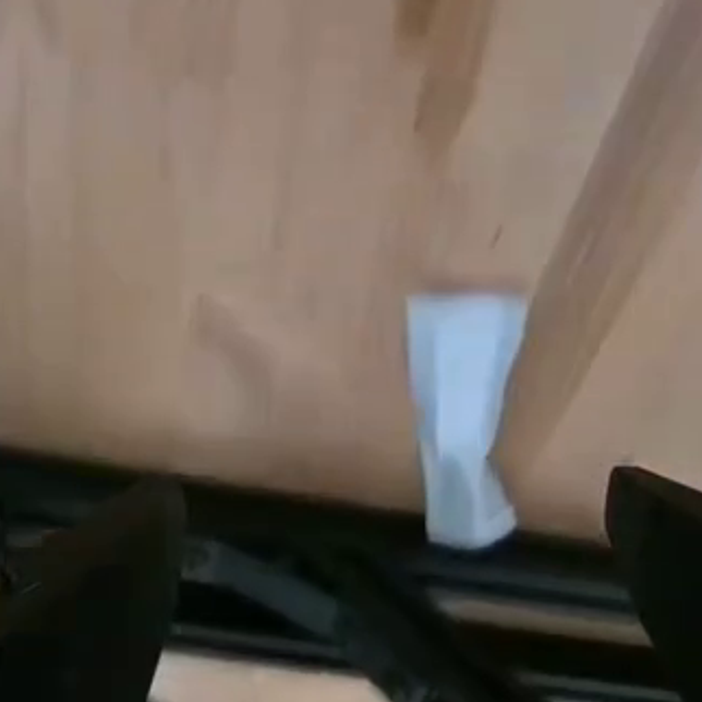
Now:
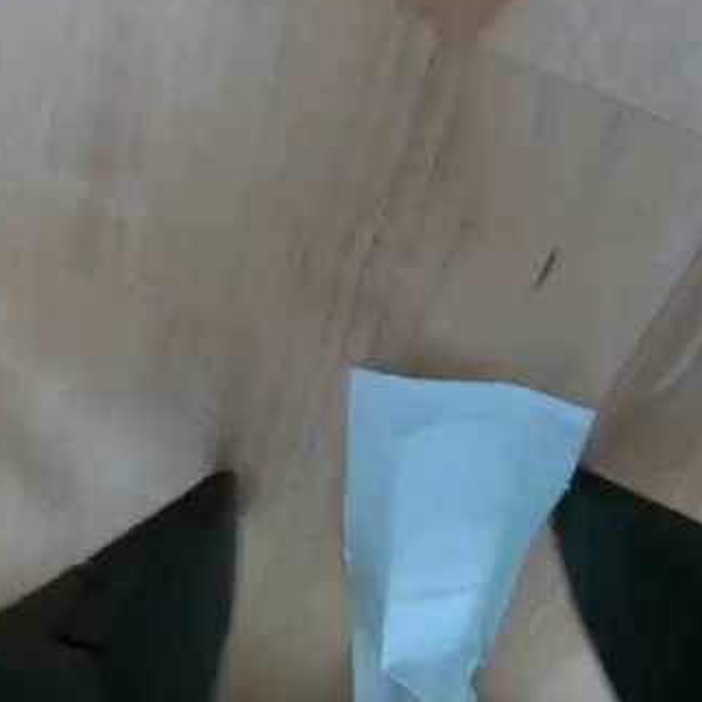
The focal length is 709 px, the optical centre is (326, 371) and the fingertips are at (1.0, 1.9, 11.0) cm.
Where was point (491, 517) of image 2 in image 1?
[484, 365]
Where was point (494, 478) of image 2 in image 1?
[486, 338]
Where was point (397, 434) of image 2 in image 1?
[434, 321]
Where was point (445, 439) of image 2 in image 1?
[457, 326]
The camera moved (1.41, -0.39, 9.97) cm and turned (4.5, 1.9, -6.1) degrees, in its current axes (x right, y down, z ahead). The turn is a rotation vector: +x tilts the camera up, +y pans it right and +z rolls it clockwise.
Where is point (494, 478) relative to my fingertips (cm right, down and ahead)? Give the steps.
Match in image 1: (486, 338)
Lens distortion: small
Without the rotation = (486, 338) rotated by (-4.5, -1.9, 6.1) degrees = (461, 409)
Shift in y = 409 - 478 = -69 px
Pixels from centre = 409 - 371 = 38 px
Depth = (focal length * move down - pixels from centre * move ahead) / shift = (709 * (-0.39) - 38 * 9.97) / (-69) = (-276.51 - 378.86) / (-69) = -655.37 / (-69) = 9.5 cm
Right of the camera = (x - centre x) * depth / focal length = (494 - 326) * 9.5 / 709 = 2.3 cm
Down from the camera = (y - centre y) * depth / focal length = (478 - 371) * 9.5 / 709 = 1.4 cm
Offset = (right, down, depth) - fingertips = (2.3, 1.4, 9.5) - (1.0, 1.9, 11.0) = (1.3, -0.5, -1.5) cm
Would the fingertips close on that exact spot? yes
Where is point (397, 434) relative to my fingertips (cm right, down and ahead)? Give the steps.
Match in image 1: (434, 321)
Lens distortion: small
Without the rotation = (434, 321) rotated by (-4.5, -1.9, 6.1) degrees = (412, 387)
Shift in y = 387 - 434 = -47 px
Pixels from centre = 387 - 371 = 16 px
Depth = (focal length * move down - pixels from centre * move ahead) / shift = (709 * (-0.39) - 16 * 9.97) / (-47) = (-276.51 - 159.52) / (-47) = -436.03 / (-47) = 9.3 cm
Right of the camera = (x - centre x) * depth / focal length = (397 - 326) * 9.3 / 709 = 0.9 cm
Down from the camera = (y - centre y) * depth / focal length = (434 - 371) * 9.3 / 709 = 0.8 cm
Offset = (right, down, depth) - fingertips = (0.9, 0.8, 9.3) - (1.0, 1.9, 11.0) = (-0.1, -1.1, -1.7) cm
Would the fingertips close on that exact spot? maybe
